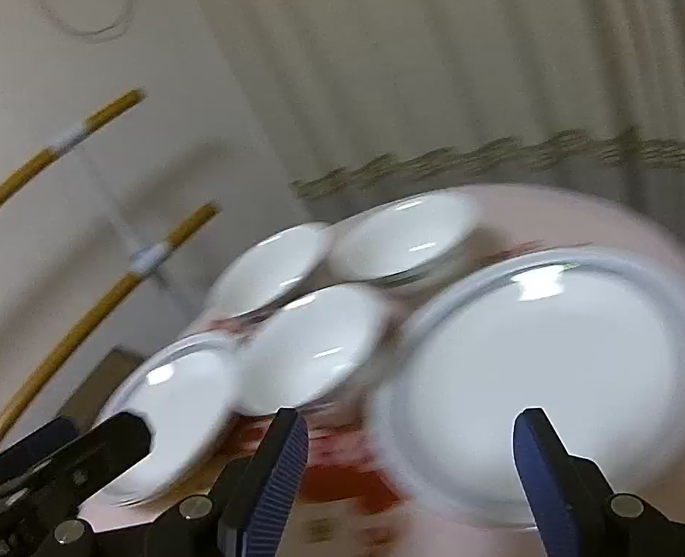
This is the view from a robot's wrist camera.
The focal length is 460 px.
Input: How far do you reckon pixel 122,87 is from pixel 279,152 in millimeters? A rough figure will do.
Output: 654
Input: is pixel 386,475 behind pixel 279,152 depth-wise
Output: No.
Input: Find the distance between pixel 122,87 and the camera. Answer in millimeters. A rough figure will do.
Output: 1396
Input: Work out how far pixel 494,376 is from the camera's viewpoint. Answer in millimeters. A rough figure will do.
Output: 254
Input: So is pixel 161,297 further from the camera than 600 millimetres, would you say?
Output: Yes.
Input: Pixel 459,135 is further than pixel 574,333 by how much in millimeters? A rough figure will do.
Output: 929
